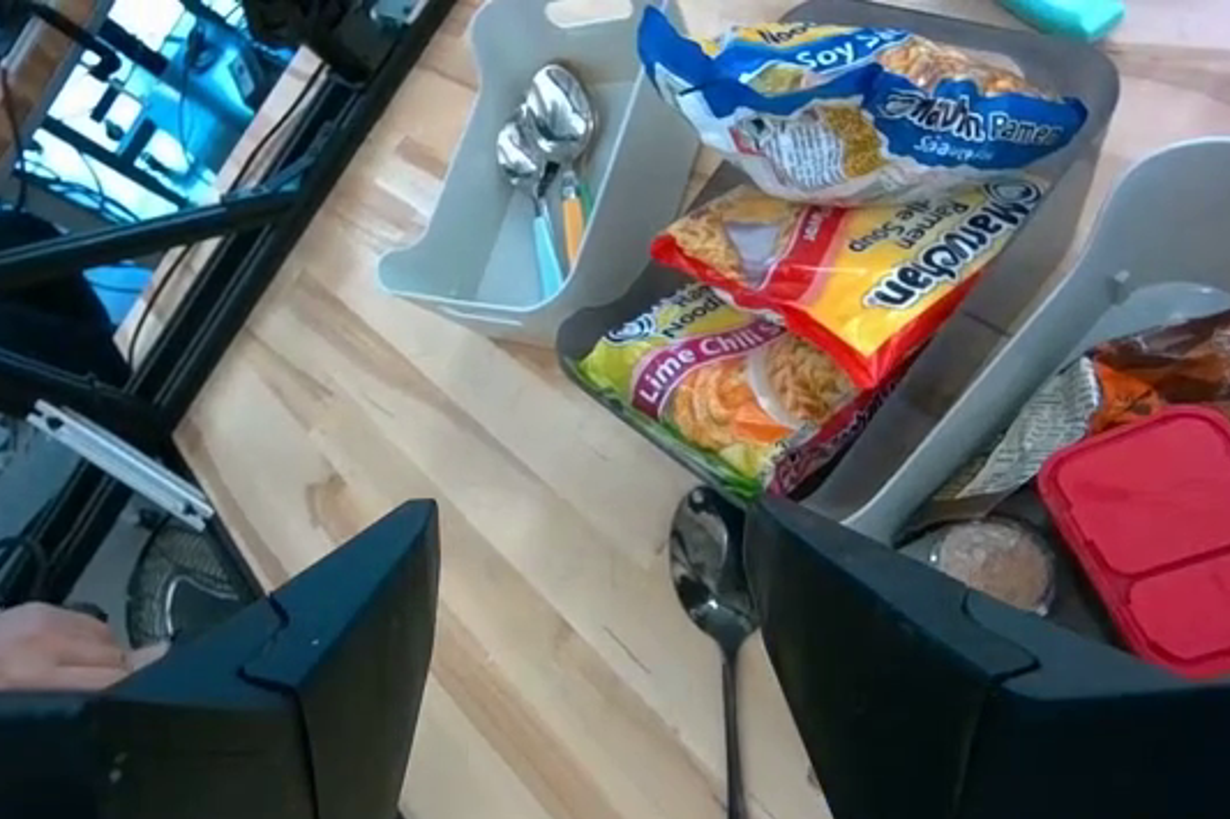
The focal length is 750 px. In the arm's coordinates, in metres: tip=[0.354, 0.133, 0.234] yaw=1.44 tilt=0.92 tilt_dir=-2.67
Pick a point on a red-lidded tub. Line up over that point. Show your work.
Red-lidded tub: pixel (1164, 531)
Spot straight below the gripper: (934, 630)
Error right in the image ≈ 0.073 m
Error up in the image ≈ 0.018 m
Image right, in the arm's axes = (cos(yaw), sin(yaw)) = (cos(1.44), sin(1.44)) = (0.130, 0.991)
Image up, in the arm's axes = (-sin(yaw), cos(yaw)) = (-0.991, 0.130)
Move = error right × image right + error up × image up = 0.073 × (0.130, 0.991) + 0.018 × (-0.991, 0.130) = (-0.008, 0.075) m
Goal = tip + move = (0.354, 0.133) + (-0.008, 0.075) = (0.346, 0.208) m
Length of the move = √((-0.008)² + 0.075²) = 0.075 m
Lined up before the move (within 0.02 m)? 0.075 ≥ 0.02, so no
